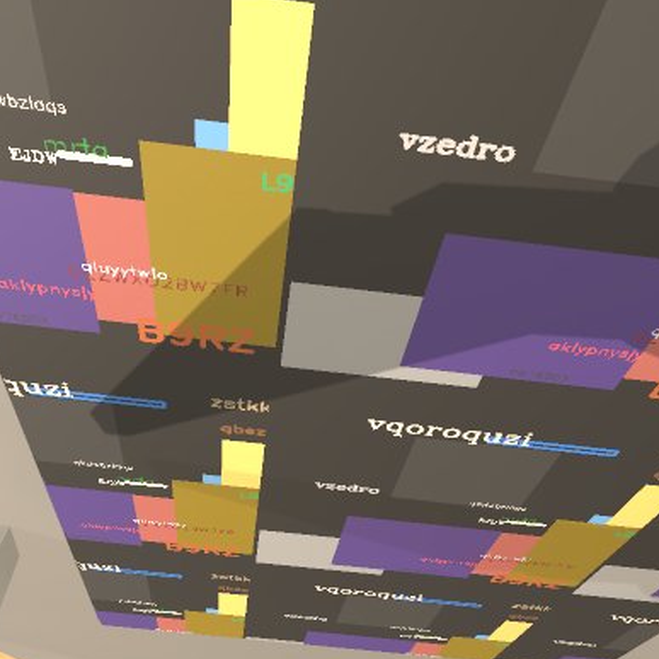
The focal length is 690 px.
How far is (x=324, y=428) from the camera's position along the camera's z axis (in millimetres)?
94

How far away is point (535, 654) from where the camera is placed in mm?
166

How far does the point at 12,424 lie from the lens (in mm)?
156

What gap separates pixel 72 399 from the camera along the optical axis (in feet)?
0.299

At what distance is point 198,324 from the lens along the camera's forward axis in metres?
0.079

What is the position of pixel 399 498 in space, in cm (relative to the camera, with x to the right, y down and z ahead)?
(1.1, 2.7, 10.9)

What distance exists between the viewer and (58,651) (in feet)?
0.974

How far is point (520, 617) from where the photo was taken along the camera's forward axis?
5.78 inches

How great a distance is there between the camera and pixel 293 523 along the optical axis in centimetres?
11.7

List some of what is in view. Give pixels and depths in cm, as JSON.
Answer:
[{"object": "book", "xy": [358, 234], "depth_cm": 6.8}]

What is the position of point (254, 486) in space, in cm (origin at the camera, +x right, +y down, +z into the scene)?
(-1.2, 2.5, 10.8)
